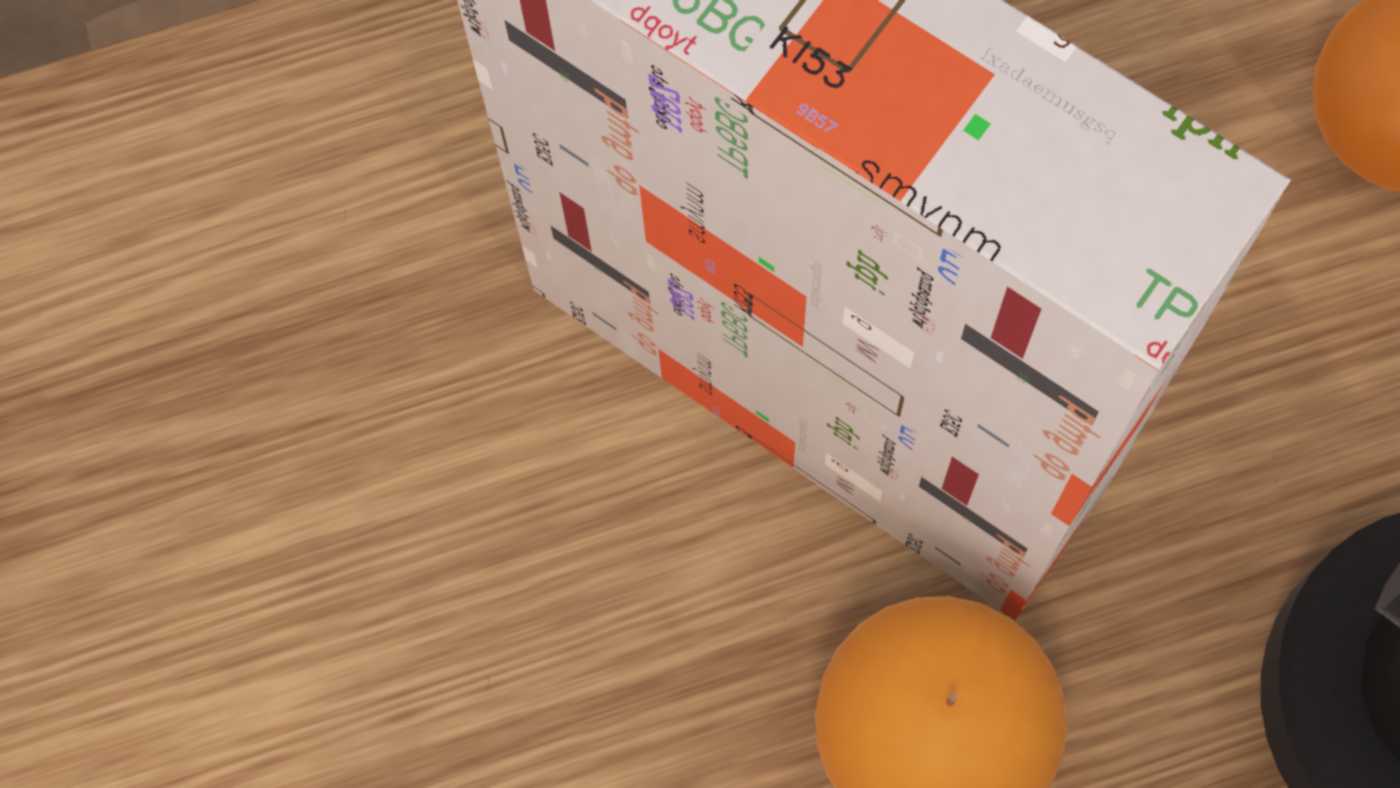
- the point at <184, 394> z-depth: 79.3 centimetres
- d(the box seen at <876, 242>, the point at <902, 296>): 2.5 centimetres
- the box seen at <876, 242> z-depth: 54.2 centimetres
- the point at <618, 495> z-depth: 77.9 centimetres
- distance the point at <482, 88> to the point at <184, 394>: 21.4 centimetres
